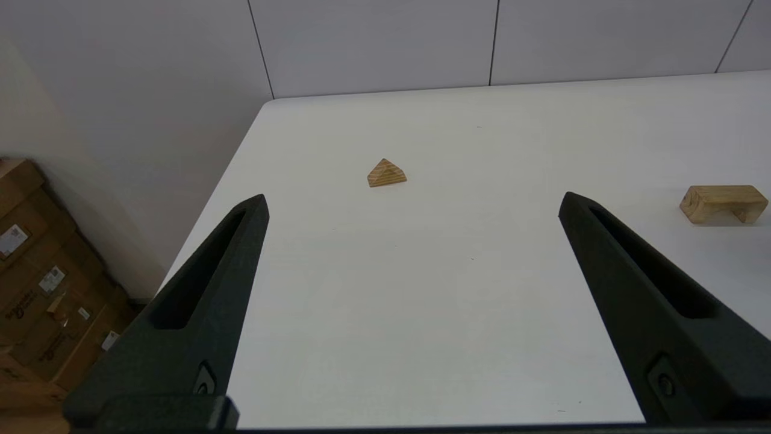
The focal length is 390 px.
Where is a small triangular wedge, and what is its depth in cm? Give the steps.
Pixel: (385, 173)
Opposite edges: (368, 175), (400, 169)
Apparent size = sqrt((400 - 368)^2 + (175 - 169)^2) = 33 px
Physical size ≈ 4.2 cm
Distance from the camera = focal length * physical size / apparent size = 390 * 4.2 / 33 = 49.6 cm
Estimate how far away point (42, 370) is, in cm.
94.4
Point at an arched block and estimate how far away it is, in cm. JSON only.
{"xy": [723, 202], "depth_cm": 38.9}
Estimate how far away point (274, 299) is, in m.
0.368
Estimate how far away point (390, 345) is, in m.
0.326
